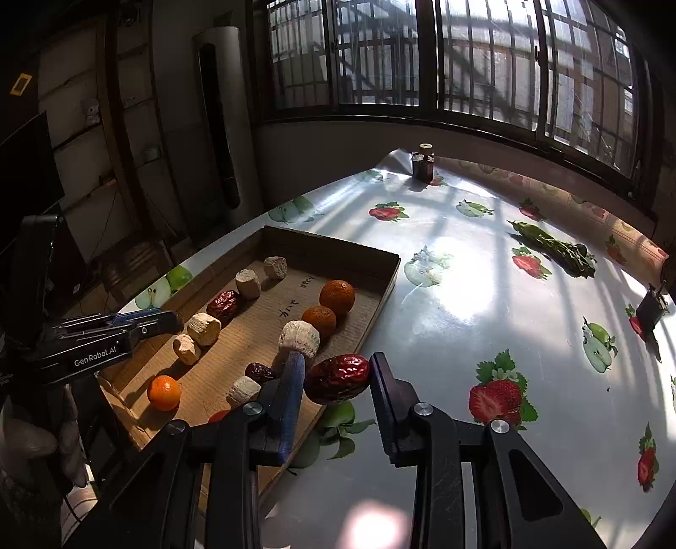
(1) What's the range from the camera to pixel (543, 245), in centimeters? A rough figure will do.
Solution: It's about 35 centimeters away.
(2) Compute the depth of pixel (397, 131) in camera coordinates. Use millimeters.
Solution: It's 1149 millimeters away.
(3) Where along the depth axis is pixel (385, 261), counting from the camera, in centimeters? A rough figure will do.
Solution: Approximately 29 centimeters.
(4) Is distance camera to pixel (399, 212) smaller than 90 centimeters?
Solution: Yes.
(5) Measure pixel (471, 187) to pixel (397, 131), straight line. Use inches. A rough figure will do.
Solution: Around 33 inches, point to point.
